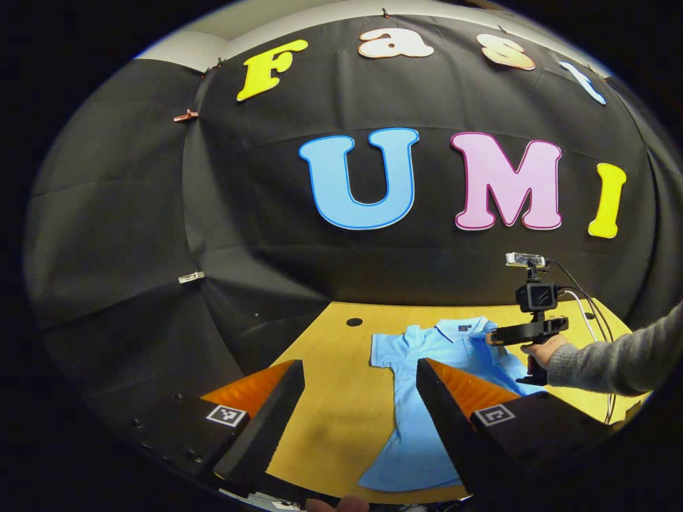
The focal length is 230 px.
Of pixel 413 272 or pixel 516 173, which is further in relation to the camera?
pixel 413 272

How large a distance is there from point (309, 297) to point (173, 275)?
507 millimetres

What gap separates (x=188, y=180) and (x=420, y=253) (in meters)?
0.823

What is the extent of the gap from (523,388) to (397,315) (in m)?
0.481

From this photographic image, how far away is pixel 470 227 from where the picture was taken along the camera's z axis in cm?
53.3

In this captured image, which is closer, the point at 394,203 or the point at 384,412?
the point at 384,412

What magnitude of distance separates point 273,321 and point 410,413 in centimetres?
63.9

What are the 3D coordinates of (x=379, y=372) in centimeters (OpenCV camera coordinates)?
(8.4, 30.7, 45.9)

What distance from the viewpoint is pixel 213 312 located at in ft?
2.331

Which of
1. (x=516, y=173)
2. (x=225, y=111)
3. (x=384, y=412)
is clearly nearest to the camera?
(x=384, y=412)

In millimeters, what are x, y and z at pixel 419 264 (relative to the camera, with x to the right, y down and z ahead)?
(230, 27, 643)

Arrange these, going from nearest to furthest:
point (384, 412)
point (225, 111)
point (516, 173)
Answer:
point (384, 412), point (516, 173), point (225, 111)

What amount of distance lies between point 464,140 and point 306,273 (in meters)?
0.682

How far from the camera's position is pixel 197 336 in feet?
2.045

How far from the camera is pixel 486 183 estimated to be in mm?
475

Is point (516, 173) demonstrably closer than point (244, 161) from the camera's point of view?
Yes

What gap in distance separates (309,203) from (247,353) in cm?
67.6

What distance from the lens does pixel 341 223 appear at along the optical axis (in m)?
0.638

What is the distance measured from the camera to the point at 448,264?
61.1 centimetres

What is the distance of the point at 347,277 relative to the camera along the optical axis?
0.754 meters

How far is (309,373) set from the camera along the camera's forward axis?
475 millimetres

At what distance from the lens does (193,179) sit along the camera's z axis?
2.092 feet

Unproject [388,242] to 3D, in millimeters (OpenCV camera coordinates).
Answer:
(132, -43, 636)
